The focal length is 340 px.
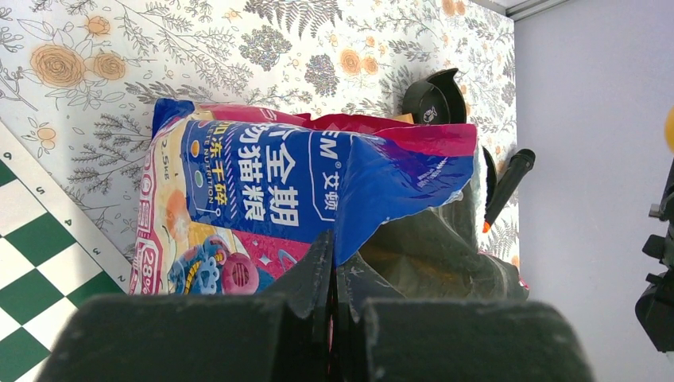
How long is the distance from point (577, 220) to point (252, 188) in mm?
819

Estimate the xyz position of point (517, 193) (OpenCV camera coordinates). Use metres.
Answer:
(0.435, -0.002, 0.830)

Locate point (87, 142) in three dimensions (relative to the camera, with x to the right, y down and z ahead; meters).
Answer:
(-0.248, -0.051, 0.334)

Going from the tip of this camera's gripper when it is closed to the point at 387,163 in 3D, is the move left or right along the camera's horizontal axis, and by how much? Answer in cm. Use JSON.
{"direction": "right", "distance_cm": 2.2}

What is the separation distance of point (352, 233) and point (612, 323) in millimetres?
879

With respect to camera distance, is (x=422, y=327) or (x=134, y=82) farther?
(x=134, y=82)

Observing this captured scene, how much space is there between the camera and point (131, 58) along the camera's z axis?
1.166 ft

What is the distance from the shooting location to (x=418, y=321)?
0.105 ft

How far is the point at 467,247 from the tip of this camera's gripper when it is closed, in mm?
82

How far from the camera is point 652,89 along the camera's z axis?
2.109 ft

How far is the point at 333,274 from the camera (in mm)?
98

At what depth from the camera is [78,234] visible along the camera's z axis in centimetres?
32.9

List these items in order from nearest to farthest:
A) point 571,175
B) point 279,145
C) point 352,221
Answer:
point 352,221 → point 279,145 → point 571,175

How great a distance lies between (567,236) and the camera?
77.7cm

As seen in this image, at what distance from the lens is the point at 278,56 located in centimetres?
45.4

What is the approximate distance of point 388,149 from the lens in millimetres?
151

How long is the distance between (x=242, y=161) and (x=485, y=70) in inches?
27.93

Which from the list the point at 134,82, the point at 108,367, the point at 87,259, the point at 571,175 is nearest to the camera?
the point at 108,367

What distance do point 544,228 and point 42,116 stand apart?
93.3cm

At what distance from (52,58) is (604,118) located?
90.9 cm

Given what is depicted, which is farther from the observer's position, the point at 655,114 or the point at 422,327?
the point at 655,114

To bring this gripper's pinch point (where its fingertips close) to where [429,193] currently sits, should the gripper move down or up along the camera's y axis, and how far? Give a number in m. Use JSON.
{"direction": "up", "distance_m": 0.019}

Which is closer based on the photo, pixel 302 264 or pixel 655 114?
pixel 302 264

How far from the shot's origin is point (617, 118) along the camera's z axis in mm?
687

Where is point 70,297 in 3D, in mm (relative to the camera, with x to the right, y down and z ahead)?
(-259, 99, 326)

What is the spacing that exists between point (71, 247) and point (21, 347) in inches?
3.70

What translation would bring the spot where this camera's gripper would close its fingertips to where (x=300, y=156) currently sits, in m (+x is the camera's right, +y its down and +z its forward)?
(-0.016, -0.037, 0.016)
